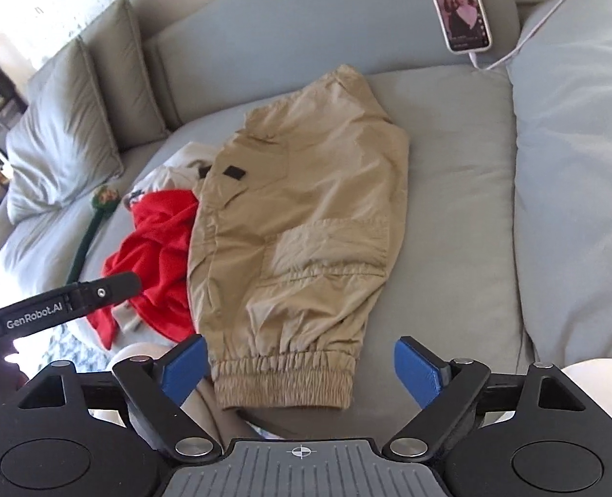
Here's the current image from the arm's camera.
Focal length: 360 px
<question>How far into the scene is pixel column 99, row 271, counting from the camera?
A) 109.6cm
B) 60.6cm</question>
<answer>B) 60.6cm</answer>
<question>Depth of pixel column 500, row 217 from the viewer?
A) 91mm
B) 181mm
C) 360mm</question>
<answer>C) 360mm</answer>
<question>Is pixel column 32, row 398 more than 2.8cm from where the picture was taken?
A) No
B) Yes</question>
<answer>B) Yes</answer>
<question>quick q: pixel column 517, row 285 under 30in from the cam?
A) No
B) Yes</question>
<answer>B) Yes</answer>
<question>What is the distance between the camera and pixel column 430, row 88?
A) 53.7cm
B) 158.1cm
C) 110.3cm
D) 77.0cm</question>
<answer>A) 53.7cm</answer>
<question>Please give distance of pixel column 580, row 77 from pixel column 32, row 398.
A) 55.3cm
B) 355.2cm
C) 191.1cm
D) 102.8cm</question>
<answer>A) 55.3cm</answer>
